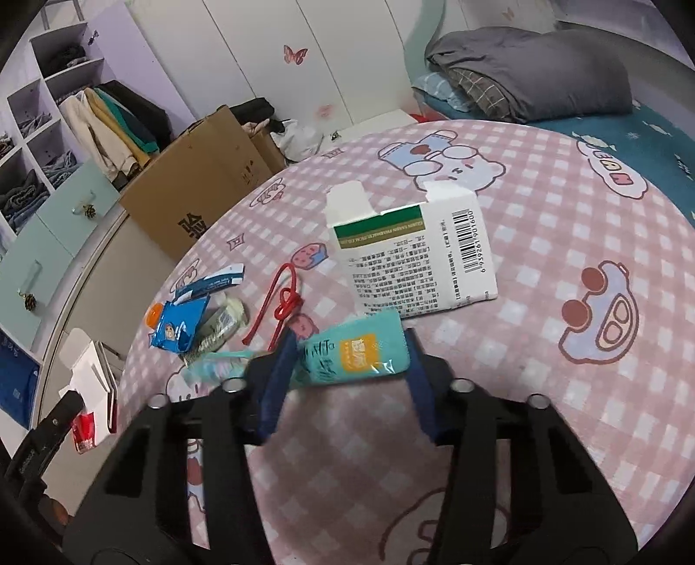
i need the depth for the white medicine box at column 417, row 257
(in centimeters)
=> Relative to the camera, the white medicine box at column 417, row 257 sits at a depth of 11.9 cm.
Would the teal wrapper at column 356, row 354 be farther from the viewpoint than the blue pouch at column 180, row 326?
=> no
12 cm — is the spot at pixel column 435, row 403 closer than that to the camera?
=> yes
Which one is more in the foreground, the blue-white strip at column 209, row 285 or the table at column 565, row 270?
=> When the blue-white strip at column 209, row 285 and the table at column 565, row 270 are compared by distance to the camera, the closer is the table.
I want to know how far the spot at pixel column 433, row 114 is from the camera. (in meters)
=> The spot at pixel column 433, row 114 has a depth from the camera of 1.082 m.
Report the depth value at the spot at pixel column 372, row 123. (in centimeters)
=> Along the camera's viewing axis, the spot at pixel column 372, row 123 is 120.1 cm out.
